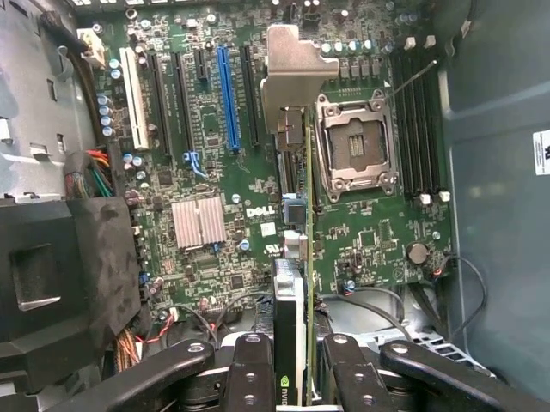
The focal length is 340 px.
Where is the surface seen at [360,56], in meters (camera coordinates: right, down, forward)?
(0.082, -0.147, 0.322)

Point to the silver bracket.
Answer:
(296,64)

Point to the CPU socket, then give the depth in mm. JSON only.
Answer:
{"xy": [355, 146], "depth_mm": 325}

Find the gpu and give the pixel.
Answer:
[296,283]

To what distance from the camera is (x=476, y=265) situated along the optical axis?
0.317 meters

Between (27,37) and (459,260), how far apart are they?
0.401m

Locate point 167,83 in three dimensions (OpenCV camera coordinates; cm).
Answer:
(-9.7, -11.5, 30.5)

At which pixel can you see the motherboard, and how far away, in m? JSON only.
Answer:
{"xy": [215, 172], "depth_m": 0.314}

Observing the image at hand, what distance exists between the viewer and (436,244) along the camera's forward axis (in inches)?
13.55

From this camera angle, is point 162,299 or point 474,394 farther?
point 162,299

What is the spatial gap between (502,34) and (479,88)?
0.042 metres

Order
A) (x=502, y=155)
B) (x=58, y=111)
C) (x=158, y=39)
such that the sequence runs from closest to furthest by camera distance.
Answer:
(x=58, y=111) < (x=502, y=155) < (x=158, y=39)

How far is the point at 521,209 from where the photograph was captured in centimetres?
25.8

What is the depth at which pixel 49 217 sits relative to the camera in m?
0.182

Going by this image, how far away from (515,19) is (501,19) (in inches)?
0.51

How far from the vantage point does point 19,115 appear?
0.198 metres

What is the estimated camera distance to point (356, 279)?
33.7cm

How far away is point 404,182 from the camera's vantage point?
0.333 m

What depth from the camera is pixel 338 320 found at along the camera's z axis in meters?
0.342

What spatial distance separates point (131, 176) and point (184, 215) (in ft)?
0.193
